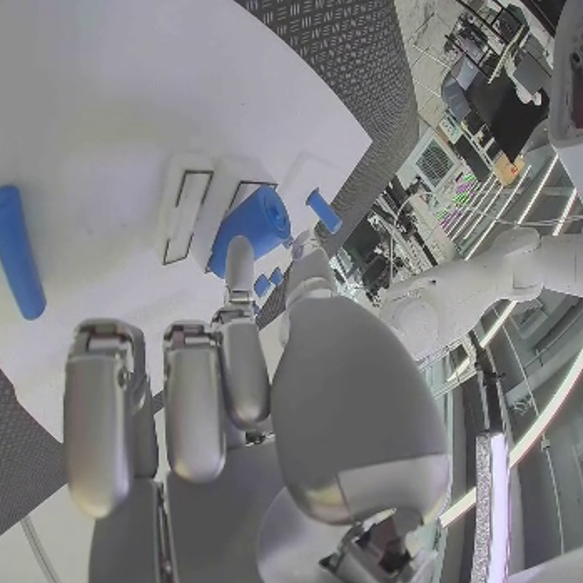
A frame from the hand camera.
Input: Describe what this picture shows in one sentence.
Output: A grey robotic hand reaches toward a blue rounded object on a white surface, with other blue pieces nearby and a cluttered workspace with a white robot arm in the background.
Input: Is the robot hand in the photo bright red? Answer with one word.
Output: No
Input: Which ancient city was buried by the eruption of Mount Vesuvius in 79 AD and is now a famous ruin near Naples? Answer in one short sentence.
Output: The city was Pompeii.
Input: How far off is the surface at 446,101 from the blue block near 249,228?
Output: About 216.6 cm apart.
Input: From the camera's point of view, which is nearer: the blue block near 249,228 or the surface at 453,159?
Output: The blue block near 249,228 is closer.
